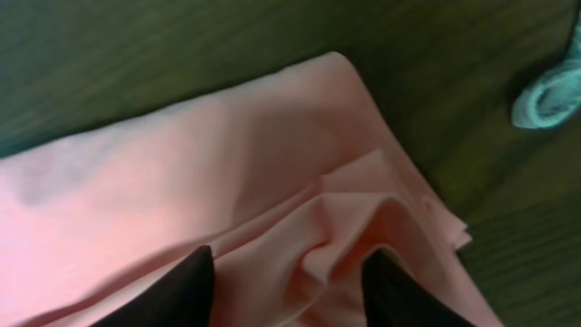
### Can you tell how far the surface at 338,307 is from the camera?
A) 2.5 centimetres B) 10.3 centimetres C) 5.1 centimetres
B)

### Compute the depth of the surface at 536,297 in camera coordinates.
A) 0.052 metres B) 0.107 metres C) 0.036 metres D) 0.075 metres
B)

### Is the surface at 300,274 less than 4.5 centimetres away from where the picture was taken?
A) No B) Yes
A)

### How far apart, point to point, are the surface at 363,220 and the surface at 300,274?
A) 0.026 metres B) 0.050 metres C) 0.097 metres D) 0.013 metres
A)

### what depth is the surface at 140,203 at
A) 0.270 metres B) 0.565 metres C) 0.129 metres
C)

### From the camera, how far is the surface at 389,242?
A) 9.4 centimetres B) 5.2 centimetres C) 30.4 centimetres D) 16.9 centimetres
A)

